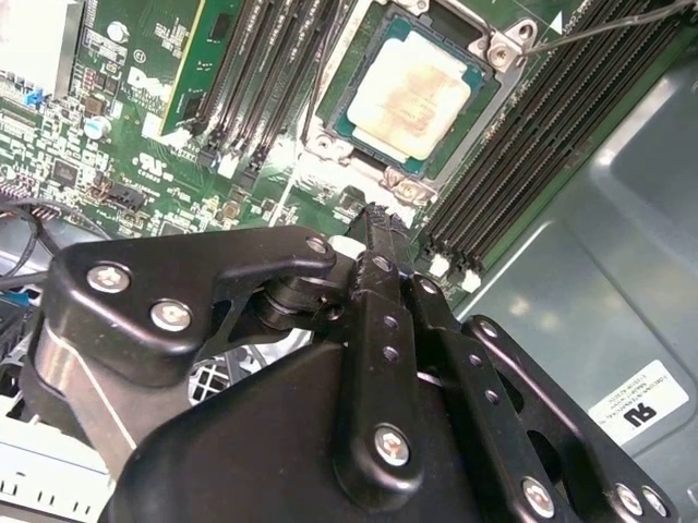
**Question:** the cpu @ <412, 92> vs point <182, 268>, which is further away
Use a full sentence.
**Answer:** As for the cpu @ <412, 92> and point <182, 268>, the farther away is the cpu @ <412, 92>.

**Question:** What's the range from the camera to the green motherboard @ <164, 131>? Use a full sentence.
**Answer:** In camera coordinates, the green motherboard @ <164, 131> has a depth of 6.7 inches.

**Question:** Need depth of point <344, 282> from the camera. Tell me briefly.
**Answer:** The scene depth at point <344, 282> is 4.5 inches.

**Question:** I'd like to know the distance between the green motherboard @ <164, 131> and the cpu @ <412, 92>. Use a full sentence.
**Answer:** A straight line from the green motherboard @ <164, 131> to the cpu @ <412, 92> would be 4.1 inches long.

